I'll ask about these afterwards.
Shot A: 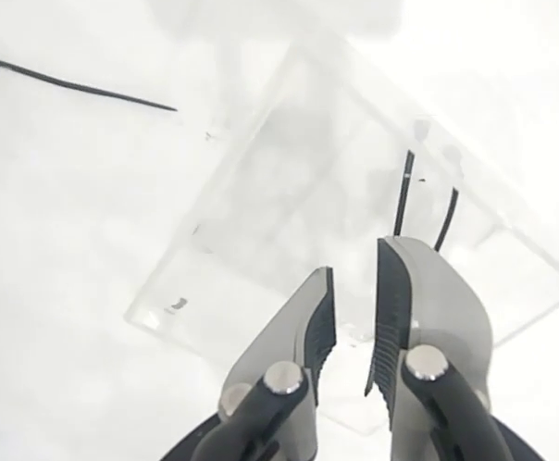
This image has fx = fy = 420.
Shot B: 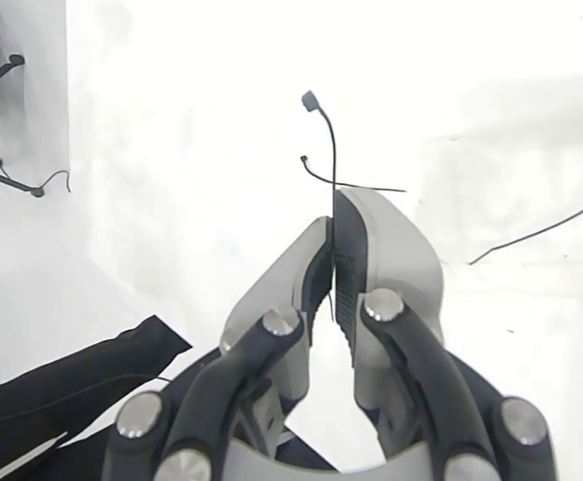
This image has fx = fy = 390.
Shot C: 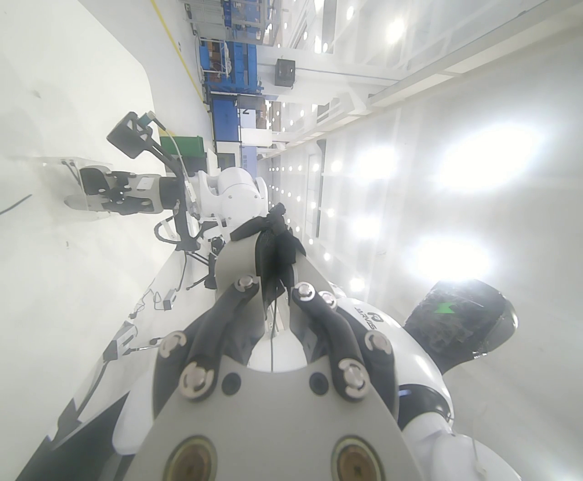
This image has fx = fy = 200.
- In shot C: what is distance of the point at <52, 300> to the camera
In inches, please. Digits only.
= 11.1
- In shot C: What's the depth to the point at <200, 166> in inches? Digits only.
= 108.2
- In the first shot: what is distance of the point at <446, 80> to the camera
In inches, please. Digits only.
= 4.6
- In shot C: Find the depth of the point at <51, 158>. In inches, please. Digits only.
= 11.7
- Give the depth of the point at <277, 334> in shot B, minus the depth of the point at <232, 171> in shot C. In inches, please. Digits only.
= -12.5
